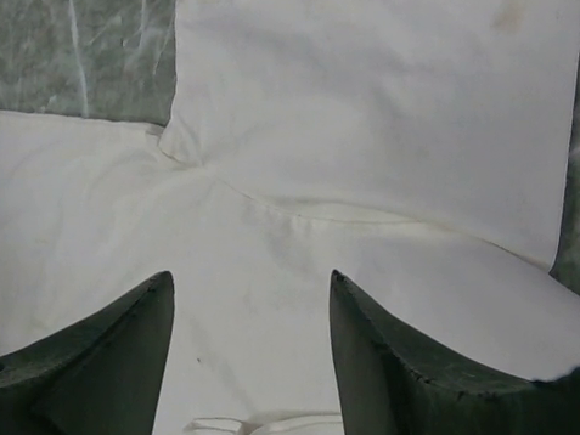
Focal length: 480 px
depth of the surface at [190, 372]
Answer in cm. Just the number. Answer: 30.3
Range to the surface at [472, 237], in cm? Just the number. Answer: 21.2
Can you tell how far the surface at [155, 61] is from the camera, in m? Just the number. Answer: 0.275
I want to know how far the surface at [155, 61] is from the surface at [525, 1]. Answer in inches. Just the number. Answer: 7.5
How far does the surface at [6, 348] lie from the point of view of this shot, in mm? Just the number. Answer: 401
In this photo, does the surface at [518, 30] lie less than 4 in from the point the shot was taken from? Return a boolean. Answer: False
